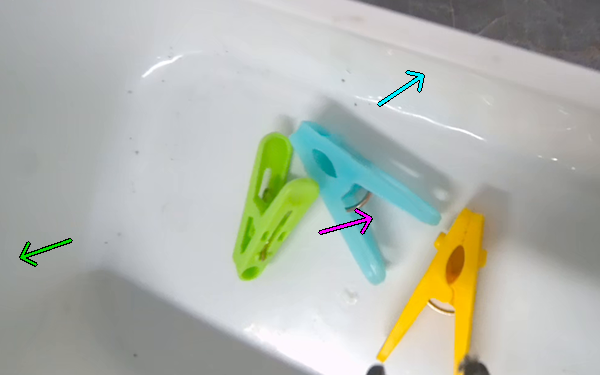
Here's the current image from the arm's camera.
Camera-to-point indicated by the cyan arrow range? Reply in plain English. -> I'd estimate 0.127 m.
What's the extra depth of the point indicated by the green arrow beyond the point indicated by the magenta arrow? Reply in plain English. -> by 0.032 m
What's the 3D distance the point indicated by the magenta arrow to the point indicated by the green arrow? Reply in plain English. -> Best guess: 0.122 m.
